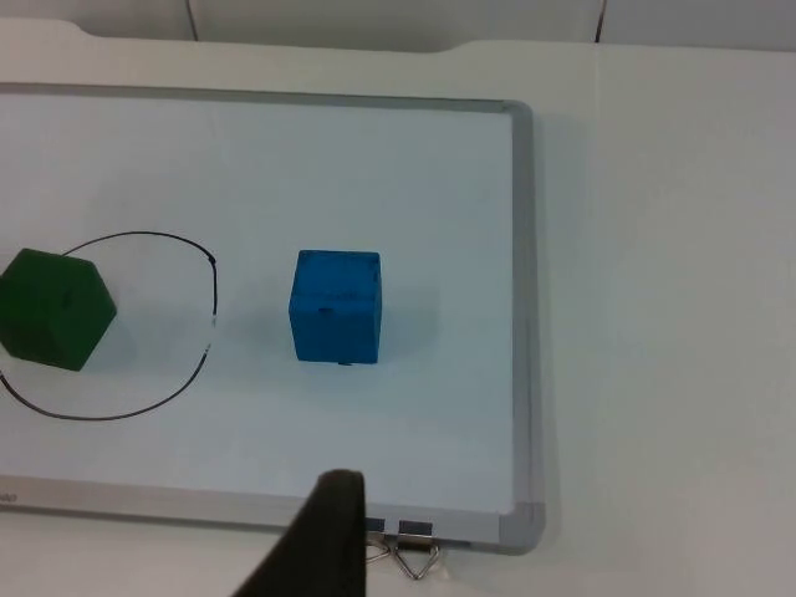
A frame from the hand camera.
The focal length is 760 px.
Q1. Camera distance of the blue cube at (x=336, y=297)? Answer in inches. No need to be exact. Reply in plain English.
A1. Looking through the camera, the blue cube at (x=336, y=297) is about 17 in away.

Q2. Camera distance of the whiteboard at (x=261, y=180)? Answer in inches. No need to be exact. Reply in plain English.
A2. Looking through the camera, the whiteboard at (x=261, y=180) is about 23 in away.

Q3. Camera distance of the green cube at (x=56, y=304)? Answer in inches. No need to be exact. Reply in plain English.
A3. Looking through the camera, the green cube at (x=56, y=304) is about 17 in away.

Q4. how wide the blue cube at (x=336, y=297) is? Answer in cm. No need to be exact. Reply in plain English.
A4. The estimated width of the blue cube at (x=336, y=297) is 5 cm.

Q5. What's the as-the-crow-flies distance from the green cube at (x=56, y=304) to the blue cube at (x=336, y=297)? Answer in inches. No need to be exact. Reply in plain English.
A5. The distance separating the green cube at (x=56, y=304) and the blue cube at (x=336, y=297) is roughly 6 in.

